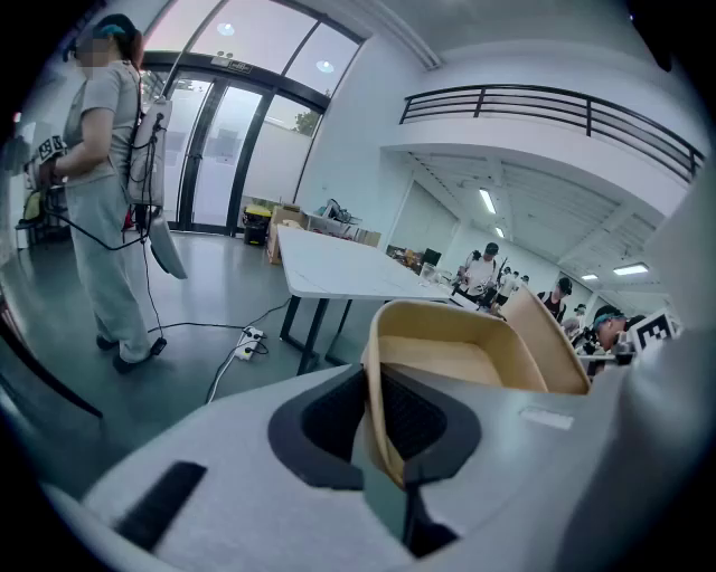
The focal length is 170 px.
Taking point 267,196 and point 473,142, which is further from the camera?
point 267,196

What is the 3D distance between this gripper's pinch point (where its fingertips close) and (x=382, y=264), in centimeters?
75.5

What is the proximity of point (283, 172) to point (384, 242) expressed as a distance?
2.621 meters

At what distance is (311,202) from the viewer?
2.661 metres

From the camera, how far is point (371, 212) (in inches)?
133.72

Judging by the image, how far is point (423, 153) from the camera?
2750mm

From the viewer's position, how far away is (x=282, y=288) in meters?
1.623

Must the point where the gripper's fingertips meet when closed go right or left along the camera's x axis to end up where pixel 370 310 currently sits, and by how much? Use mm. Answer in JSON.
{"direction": "right", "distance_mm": 96}

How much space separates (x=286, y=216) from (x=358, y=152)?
1.748 m

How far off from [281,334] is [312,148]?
286.0cm

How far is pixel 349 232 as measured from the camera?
3038 millimetres

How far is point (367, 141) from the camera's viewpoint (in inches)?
99.40

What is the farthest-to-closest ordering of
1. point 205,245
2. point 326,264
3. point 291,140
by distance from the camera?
point 291,140 > point 205,245 > point 326,264

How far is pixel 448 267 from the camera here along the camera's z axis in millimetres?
5857

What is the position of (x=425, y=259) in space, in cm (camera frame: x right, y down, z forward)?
(204.5, -79.5, 517.5)

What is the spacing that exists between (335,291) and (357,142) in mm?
3260

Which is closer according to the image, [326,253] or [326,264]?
[326,264]

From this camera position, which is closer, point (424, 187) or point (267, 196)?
point (267, 196)

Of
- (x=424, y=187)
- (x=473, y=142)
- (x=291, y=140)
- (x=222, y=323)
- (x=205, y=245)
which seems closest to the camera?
(x=222, y=323)

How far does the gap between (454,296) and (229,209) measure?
11.423ft

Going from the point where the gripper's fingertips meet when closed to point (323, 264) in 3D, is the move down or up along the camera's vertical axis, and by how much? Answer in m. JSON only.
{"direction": "up", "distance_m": 0.120}

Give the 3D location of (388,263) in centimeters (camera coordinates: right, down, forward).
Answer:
(15.1, -12.0, 92.8)

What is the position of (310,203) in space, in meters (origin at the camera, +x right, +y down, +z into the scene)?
(-0.871, -1.380, 2.656)

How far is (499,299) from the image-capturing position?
4.477 metres

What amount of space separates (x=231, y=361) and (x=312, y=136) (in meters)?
3.263

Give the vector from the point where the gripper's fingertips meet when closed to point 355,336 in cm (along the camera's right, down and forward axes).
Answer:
(-6.1, 38.5, 126.2)

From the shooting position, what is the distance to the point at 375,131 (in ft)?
8.120
